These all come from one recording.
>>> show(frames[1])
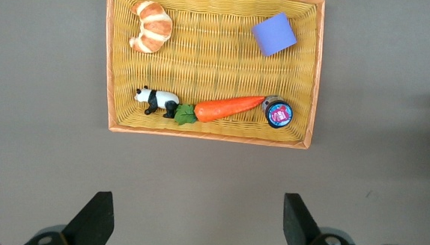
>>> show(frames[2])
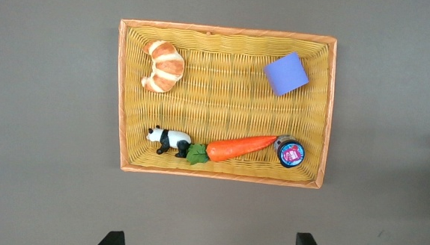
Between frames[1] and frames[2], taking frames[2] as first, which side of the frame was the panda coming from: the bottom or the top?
the bottom
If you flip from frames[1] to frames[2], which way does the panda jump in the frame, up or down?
down
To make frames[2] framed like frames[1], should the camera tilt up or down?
down
